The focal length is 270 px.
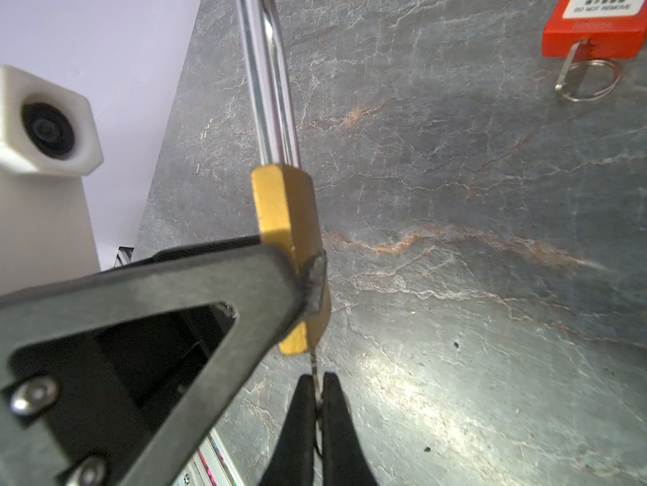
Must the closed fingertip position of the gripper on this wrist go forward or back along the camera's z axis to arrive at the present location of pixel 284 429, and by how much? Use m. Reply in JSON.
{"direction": "back", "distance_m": 0.027}

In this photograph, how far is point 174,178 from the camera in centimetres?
45.1

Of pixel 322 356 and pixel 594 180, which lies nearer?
pixel 594 180

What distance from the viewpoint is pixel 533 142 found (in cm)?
15.7

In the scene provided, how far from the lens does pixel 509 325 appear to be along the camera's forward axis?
6.17 inches

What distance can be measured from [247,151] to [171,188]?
0.685ft

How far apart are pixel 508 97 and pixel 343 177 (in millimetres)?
121

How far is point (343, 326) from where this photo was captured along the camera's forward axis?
0.22 meters

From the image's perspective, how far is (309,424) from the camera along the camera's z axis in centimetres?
7.1

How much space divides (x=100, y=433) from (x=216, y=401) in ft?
0.10

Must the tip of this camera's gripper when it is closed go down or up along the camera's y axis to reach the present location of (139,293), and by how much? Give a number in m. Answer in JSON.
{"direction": "up", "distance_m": 0.037}

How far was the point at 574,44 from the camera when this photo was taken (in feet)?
0.45

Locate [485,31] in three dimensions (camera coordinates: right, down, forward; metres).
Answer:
(0.105, -0.129, 0.176)

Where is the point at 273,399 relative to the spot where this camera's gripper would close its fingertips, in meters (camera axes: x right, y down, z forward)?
(-0.045, 0.092, 0.168)

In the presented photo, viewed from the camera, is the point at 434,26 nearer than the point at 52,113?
No

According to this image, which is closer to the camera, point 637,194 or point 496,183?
point 637,194

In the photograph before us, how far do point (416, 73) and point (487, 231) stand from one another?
4.78 inches

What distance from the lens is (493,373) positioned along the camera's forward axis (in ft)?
0.53

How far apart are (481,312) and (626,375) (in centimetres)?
6.0

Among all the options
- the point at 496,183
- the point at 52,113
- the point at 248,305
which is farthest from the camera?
the point at 496,183

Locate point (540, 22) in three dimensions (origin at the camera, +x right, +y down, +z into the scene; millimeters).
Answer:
(127, -121, 159)

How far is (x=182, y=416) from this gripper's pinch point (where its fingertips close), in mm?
44

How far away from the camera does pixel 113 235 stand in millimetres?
558

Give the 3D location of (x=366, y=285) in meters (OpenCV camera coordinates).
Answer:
(0.033, 0.030, 0.212)

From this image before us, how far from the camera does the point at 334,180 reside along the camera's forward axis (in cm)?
24.1

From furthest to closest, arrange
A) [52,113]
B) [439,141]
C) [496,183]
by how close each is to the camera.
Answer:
1. [439,141]
2. [496,183]
3. [52,113]

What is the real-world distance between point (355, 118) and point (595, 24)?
0.14m
